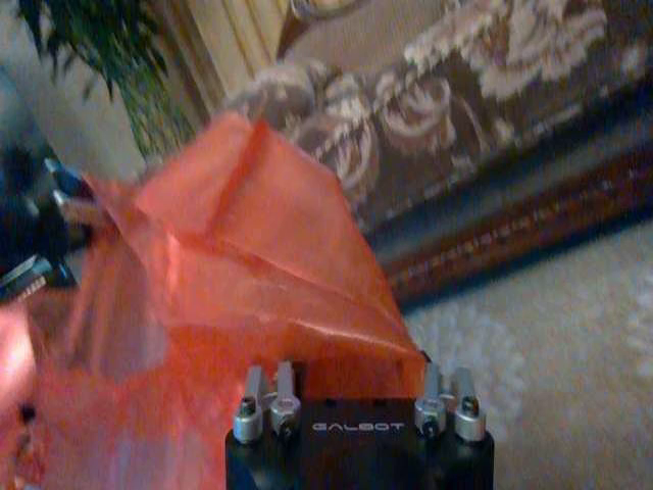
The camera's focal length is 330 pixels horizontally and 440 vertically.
Does point <559, 348> fall at a range of less than 30 centimeters from the camera? Reply YES or NO.
=> NO
How far does the camera sit from point <545, 28>?
=> around 53.3 centimeters
For point <127, 29> and point <572, 395>, which is farther from the camera?
=> point <127, 29>
How much more remote from the camera is point <353, 64> than point <498, 432>?
=> around 89.5 centimeters
Estimate the camera's range to point <58, 53>.
=> around 175.9 centimeters
Calculate the distance from point <545, 28> to point <498, 432>.
=> around 50.2 centimeters
